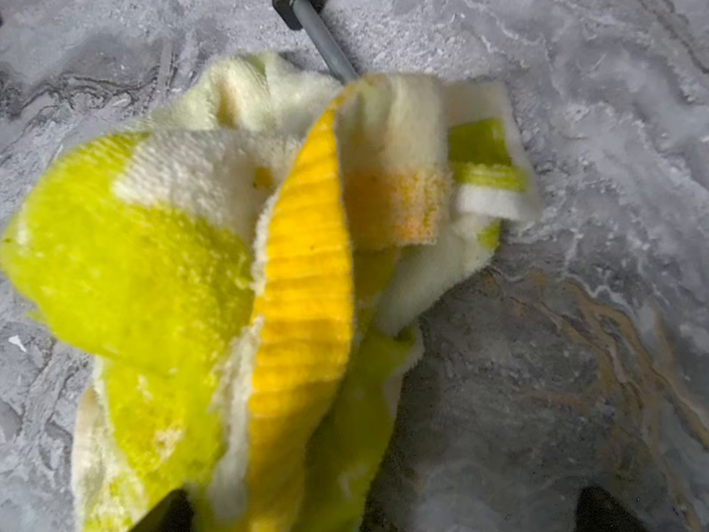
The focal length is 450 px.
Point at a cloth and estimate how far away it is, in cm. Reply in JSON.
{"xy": [238, 246], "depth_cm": 9.9}
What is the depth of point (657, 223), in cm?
13.1
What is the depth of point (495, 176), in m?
0.12
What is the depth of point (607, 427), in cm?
12.4
